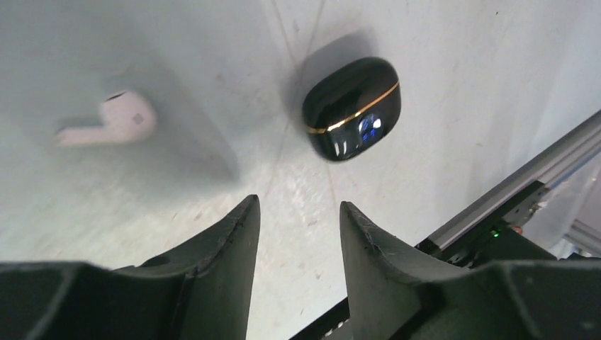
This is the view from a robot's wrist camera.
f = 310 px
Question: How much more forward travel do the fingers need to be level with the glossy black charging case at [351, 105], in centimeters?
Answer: 2.9

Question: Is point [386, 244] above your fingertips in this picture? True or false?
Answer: False

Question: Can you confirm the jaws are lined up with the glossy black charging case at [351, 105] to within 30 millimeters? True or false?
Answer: False

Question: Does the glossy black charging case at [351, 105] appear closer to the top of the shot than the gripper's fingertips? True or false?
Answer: True

